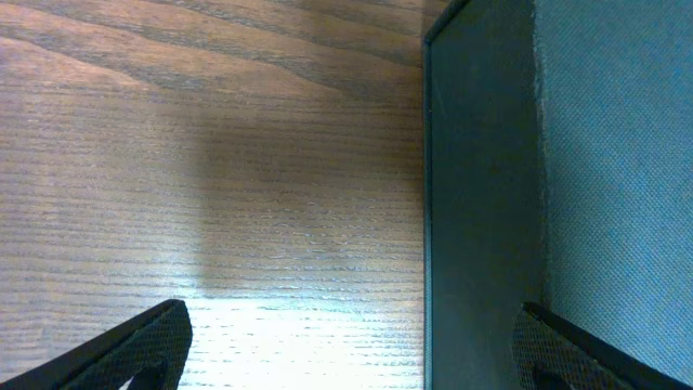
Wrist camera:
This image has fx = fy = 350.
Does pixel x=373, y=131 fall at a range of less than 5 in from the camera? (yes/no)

no

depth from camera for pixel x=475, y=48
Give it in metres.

That's 0.129 m.

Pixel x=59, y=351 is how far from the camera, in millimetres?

Somewhere near 145 mm.

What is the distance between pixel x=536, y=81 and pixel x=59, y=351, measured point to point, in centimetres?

roughly 20.4 cm

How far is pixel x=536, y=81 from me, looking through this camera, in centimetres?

The camera is 9.8 cm from pixel x=536, y=81.

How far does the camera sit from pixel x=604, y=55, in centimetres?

Depth: 10.0 cm.

